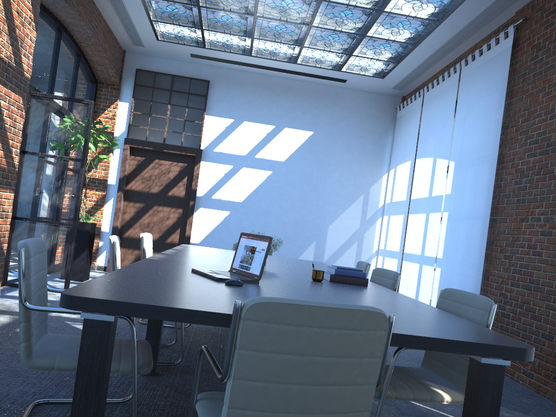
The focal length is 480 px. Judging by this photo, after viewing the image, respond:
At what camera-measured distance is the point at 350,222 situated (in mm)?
9138

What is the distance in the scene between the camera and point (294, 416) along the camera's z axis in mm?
1538

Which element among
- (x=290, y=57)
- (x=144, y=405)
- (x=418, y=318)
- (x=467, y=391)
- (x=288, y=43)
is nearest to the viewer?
(x=467, y=391)

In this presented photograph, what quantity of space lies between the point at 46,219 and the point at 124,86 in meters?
3.60

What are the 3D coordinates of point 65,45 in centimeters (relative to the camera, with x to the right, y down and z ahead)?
(-315, -270, 712)

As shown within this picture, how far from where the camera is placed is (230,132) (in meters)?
8.91

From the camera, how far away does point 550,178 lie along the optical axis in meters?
4.53

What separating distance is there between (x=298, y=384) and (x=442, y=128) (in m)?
6.21

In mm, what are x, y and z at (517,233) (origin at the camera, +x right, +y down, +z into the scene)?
(2456, 62, 4930)

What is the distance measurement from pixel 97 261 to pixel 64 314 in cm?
395

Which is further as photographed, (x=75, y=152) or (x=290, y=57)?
(x=290, y=57)

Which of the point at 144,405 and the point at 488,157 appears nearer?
the point at 144,405

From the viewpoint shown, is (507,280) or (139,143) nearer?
(507,280)

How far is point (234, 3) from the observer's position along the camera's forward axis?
248 inches

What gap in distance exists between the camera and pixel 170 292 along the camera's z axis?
2.02m

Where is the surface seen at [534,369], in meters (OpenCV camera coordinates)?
(2.34, 1.30, 4.40)

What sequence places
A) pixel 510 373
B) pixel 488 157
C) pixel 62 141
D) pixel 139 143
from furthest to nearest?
pixel 139 143, pixel 62 141, pixel 488 157, pixel 510 373

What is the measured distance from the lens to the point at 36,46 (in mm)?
6172

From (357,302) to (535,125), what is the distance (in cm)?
351

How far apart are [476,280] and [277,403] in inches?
179

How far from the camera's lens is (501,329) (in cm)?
498

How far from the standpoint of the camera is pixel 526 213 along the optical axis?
15.8 feet

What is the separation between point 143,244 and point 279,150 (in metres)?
4.61
